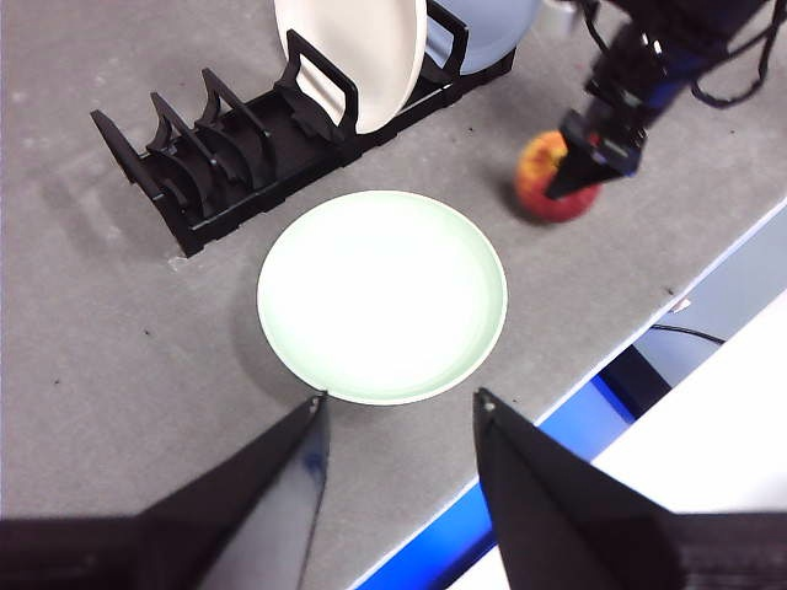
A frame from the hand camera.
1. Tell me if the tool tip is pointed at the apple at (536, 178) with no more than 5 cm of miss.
nope
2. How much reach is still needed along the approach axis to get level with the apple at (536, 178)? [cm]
38.5 cm
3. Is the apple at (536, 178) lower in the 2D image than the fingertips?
nope
